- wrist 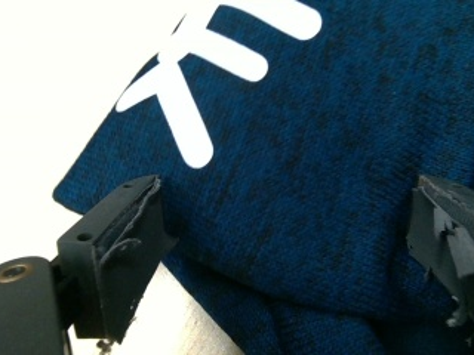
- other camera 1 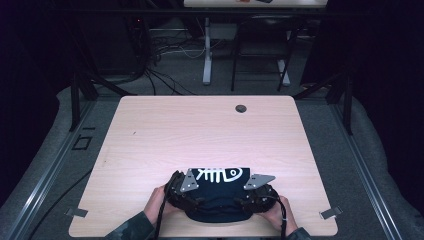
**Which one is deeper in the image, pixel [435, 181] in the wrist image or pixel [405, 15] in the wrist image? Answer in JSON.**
{"result": "pixel [405, 15] in the wrist image"}

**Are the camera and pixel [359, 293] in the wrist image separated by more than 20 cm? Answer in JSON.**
{"result": false}

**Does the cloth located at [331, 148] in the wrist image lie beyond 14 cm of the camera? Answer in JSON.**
{"result": false}

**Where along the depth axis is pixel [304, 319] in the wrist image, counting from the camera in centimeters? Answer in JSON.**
{"result_cm": 9.0}

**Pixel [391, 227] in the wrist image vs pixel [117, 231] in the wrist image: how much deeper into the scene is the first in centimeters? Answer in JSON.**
{"result_cm": 2.2}

